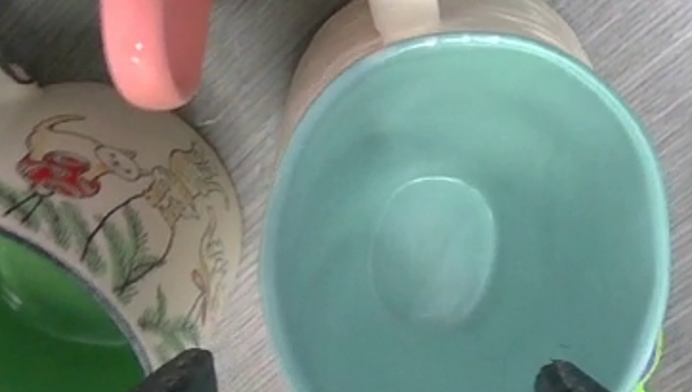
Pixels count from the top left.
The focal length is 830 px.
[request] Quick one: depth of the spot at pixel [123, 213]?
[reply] Roughly 21.3 cm
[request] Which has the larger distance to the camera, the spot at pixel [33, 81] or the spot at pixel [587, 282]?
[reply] The spot at pixel [33, 81]
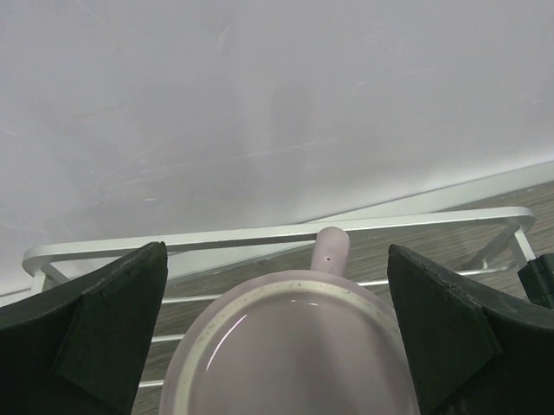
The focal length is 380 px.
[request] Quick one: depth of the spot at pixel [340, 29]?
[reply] Roughly 18.7 cm
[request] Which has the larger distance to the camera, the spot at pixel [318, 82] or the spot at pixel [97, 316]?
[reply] The spot at pixel [318, 82]
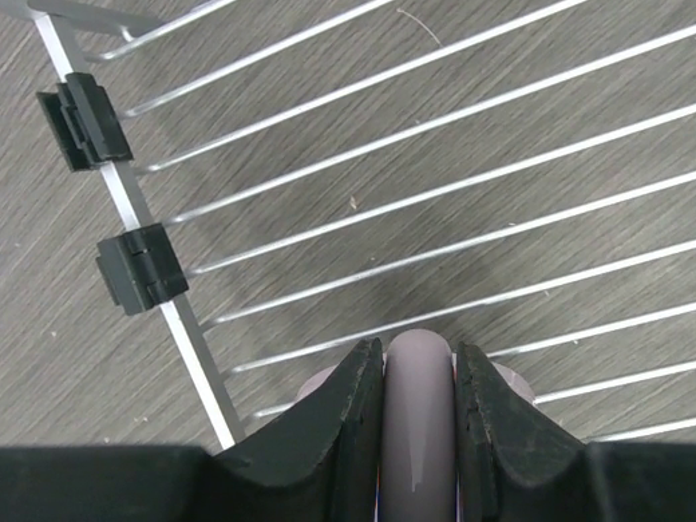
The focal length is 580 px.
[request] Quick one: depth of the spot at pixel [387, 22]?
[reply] Roughly 25.8 cm
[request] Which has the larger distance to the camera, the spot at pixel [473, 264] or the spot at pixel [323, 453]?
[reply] The spot at pixel [473, 264]
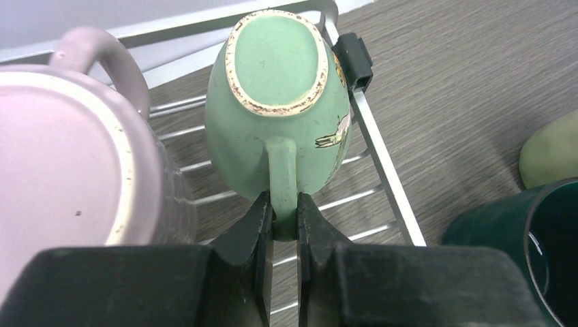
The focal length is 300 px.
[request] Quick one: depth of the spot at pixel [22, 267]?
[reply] Roughly 8.7 cm
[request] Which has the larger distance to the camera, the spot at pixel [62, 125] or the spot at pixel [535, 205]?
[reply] The spot at pixel [535, 205]
